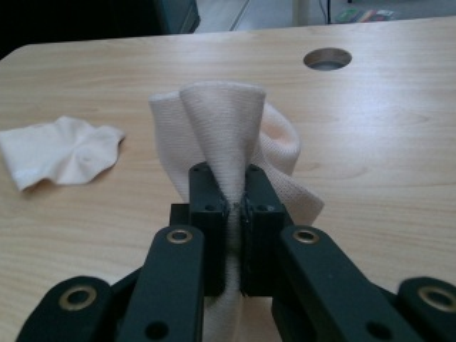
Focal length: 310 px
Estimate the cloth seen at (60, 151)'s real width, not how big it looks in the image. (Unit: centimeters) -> 11.2 centimeters.
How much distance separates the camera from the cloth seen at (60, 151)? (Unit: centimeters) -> 30.3 centimeters.
